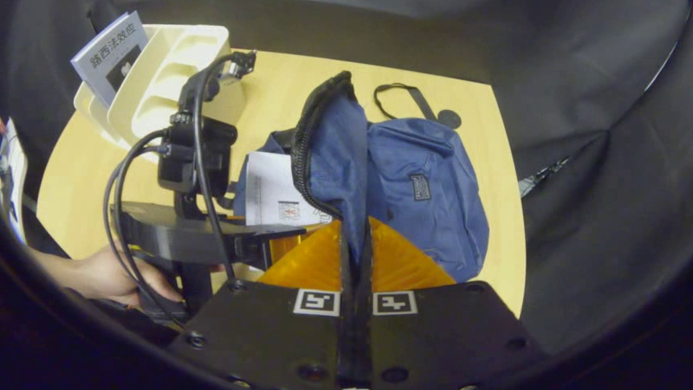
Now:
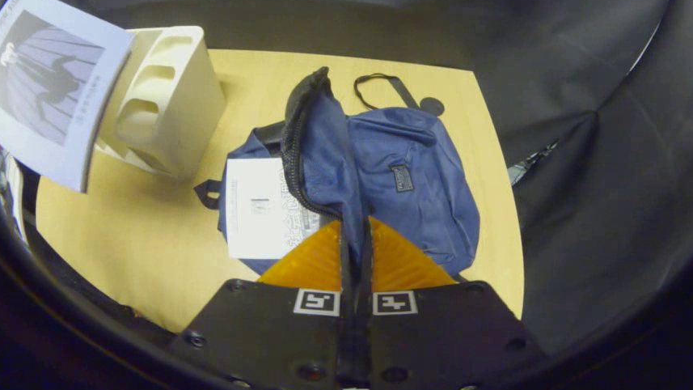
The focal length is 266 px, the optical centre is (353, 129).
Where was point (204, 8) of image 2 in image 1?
[228, 8]
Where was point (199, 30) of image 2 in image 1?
[224, 30]
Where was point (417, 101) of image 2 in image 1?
[435, 113]
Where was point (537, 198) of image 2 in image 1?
[544, 212]
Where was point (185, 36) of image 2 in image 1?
[209, 36]
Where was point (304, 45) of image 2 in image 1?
[326, 52]
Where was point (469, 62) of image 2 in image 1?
[488, 77]
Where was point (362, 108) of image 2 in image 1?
[381, 116]
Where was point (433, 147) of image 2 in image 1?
[449, 159]
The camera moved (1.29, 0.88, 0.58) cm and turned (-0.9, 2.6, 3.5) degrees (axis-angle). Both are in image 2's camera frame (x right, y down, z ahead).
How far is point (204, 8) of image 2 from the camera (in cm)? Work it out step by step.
In image 1: (228, 8)
Lens distortion: too large to triangulate
Depth by eye ≈ 49.7 cm
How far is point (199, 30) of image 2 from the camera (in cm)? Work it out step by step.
In image 1: (224, 30)
Lens distortion: too large to triangulate
Depth by eye ≈ 36.4 cm
